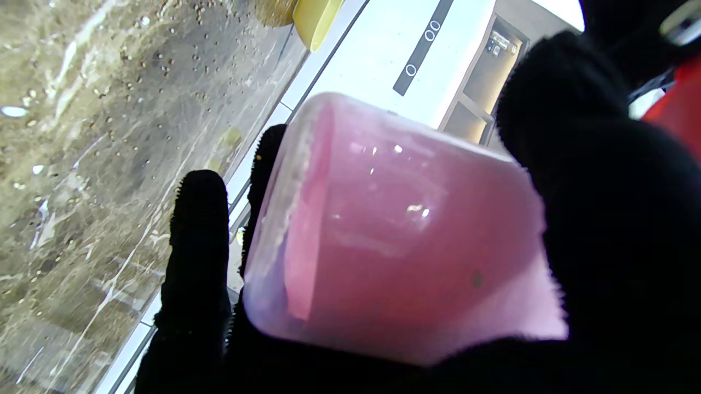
Compared with the surface at (439, 284), the yellow scoop at (314, 19) is farther from the lens by 0.280 m.
The depth of the pink container at (395, 230) is 0.068 m.
When the surface at (54, 135) and the surface at (271, 44) are compared by distance to the camera, the closer is the surface at (54, 135).
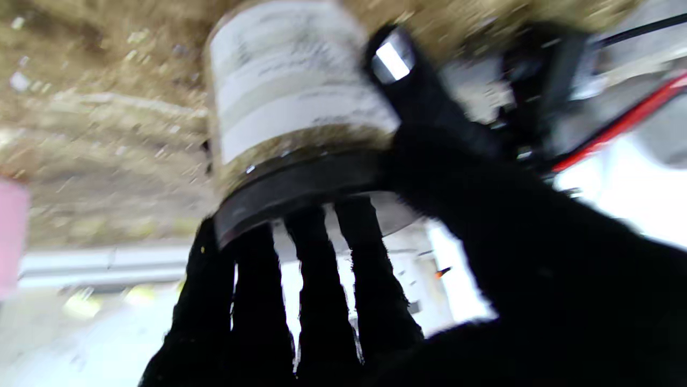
Compared with the surface at (431, 112), the surface at (51, 151) is farther from the lens by 0.076 m.
The depth of the black lid at (301, 185) is 0.084 m.
When the surface at (66, 302) and the surface at (275, 109) are compared by distance to the camera, the closer is the surface at (275, 109).
